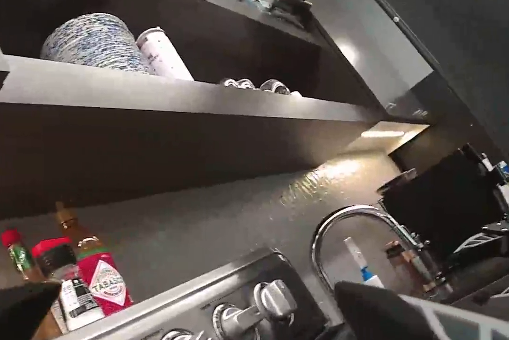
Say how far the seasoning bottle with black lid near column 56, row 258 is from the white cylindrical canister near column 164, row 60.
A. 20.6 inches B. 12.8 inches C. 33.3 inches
A.
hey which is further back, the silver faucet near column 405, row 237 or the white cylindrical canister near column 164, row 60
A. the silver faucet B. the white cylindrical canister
A.
